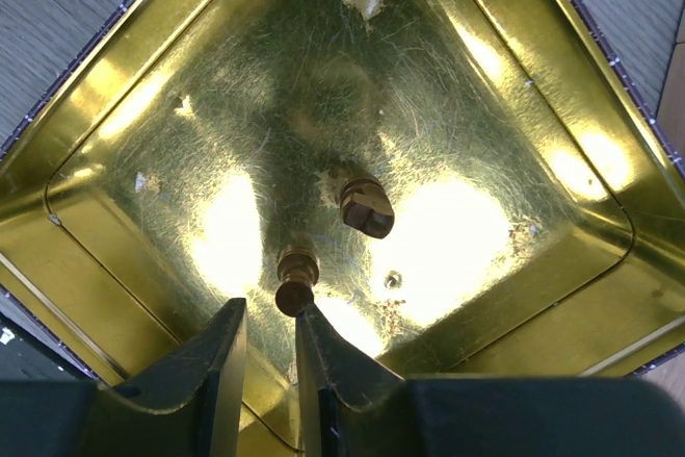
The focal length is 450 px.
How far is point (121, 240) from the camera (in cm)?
18.4
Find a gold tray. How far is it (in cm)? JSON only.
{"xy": [541, 273], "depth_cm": 17.2}
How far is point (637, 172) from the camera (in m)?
0.130
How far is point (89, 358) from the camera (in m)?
0.149
